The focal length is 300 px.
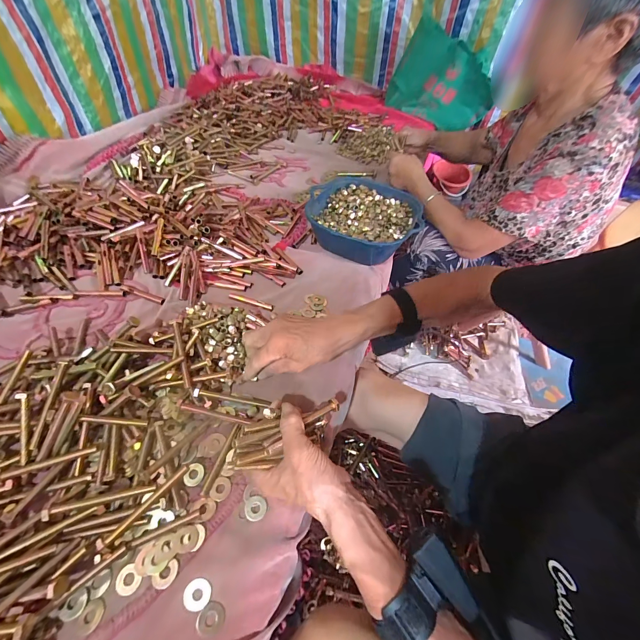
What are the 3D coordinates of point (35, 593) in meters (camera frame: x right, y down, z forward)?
(-0.259, 0.249, 0.274)

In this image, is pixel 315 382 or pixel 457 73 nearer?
pixel 315 382

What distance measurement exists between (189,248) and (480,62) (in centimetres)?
117.8

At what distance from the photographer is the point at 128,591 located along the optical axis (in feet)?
0.976

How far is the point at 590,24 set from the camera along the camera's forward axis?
49.1cm

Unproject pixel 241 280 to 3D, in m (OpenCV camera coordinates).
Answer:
(-0.147, -0.074, 0.570)

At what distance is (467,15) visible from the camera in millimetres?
1009

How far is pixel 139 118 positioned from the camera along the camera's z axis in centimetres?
90.1

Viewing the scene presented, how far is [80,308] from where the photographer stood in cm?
50.6

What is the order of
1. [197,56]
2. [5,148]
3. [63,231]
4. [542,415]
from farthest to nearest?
[197,56], [542,415], [5,148], [63,231]

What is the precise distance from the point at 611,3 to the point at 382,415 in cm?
73.4

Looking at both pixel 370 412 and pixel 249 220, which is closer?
pixel 370 412

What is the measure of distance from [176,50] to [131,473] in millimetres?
1366

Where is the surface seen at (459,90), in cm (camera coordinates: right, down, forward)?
(50.2, -82.4, 108.3)

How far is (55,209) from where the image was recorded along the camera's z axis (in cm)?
59.5

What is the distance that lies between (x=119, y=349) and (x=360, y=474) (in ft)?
1.736

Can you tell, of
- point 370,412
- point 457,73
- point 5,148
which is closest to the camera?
point 370,412

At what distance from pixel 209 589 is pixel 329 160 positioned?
3.186 feet

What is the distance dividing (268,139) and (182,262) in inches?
24.43

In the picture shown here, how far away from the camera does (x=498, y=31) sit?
3.286 ft

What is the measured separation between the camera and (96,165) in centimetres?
75.7

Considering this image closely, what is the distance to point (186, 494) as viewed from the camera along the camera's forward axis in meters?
0.350

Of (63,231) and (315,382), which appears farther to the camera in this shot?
(63,231)
